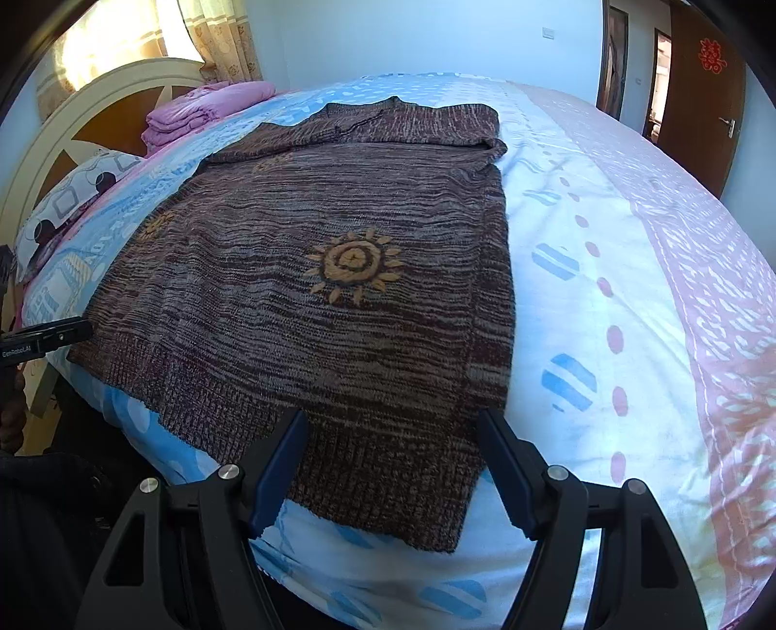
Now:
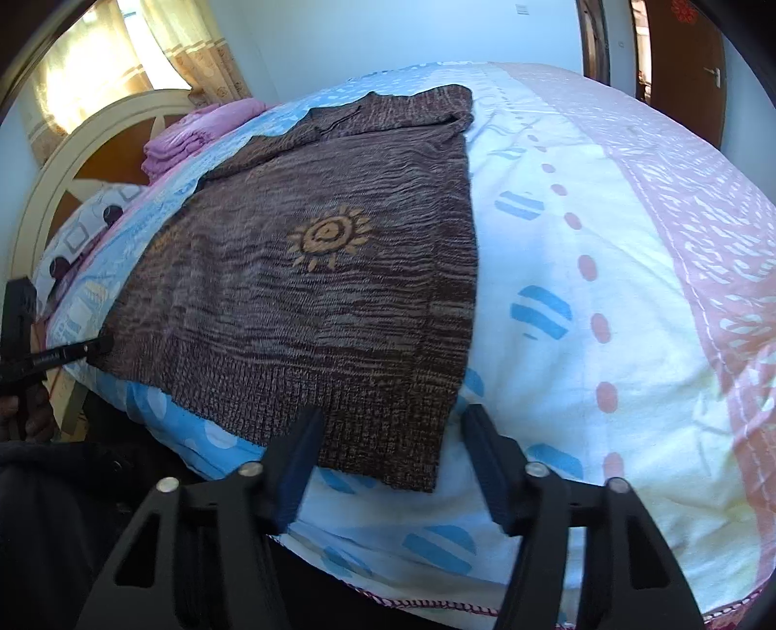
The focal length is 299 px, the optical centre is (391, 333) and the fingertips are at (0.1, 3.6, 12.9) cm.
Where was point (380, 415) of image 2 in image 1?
[409, 478]
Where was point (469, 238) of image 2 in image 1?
[508, 294]
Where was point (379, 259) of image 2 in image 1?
[412, 303]
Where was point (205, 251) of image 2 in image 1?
[205, 252]
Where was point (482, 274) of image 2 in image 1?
[517, 335]
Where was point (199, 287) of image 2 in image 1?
[196, 295]
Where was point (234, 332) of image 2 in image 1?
[235, 357]
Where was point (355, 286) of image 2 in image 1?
[384, 330]
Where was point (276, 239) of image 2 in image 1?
[292, 256]
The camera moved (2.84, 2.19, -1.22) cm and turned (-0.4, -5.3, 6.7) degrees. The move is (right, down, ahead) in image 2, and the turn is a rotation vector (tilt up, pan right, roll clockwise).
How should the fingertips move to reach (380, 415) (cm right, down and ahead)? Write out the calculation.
Same point in image 1: (409, 478)
Lens distortion: small
Corrected for the turn = (409, 478) rotated by (0.4, 5.3, -6.7) degrees = (454, 472)
Parallax in x = 454 - 380 = 74 px
Pixels from centre = 454 - 391 = 63 px
Depth = (focal length * move right - pixels from centre * move ahead) / parallax = (299 * 2.84 - 63 * (-1.22)) / 74 = (849.16 - (-76.86)) / 74 = 926.02 / 74 = 12.5 cm
Right of the camera = (x - centre x) * depth / focal length = (380 - 391) * 12.5 / 299 = -0.5 cm
Down from the camera = (y - centre y) * depth / focal length = (415 - 333) * 12.5 / 299 = 3.4 cm
Offset = (right, down, depth) - fingertips = (-0.5, 3.4, 12.5) - (0.1, 3.6, 12.9) = (-0.6, -0.2, -0.4) cm
Between the fingers? yes
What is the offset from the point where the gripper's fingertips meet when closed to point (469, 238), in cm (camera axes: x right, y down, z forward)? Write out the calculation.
Same point in image 1: (508, 294)
Lens distortion: small
Corrected for the turn = (508, 294) rotated by (0.4, 5.3, -6.7) degrees = (535, 275)
Parallax in x = 535 - 469 = 66 px
Pixels from centre = 535 - 391 = 144 px
Depth = (focal length * move right - pixels from centre * move ahead) / parallax = (299 * 2.84 - 144 * (-1.22)) / 66 = (849.16 - (-175.68)) / 66 = 1024.84 / 66 = 15.5 cm
Right of the camera ~ 4.3 cm
Down from the camera ~ -5.3 cm
Offset = (right, down, depth) - fingertips = (4.3, -5.3, 15.5) - (0.1, 3.6, 12.9) = (4.2, -8.9, 2.6) cm
Between the fingers? no
